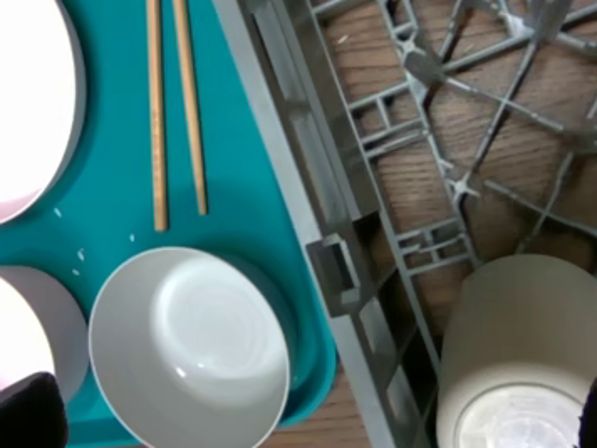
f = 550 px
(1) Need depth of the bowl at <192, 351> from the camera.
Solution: Approximately 33.9 centimeters.
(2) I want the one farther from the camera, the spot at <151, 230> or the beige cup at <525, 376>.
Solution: The spot at <151, 230>.
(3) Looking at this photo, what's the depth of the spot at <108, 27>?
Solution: Approximately 33.2 centimeters.
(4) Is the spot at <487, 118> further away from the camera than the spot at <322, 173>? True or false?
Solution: True.
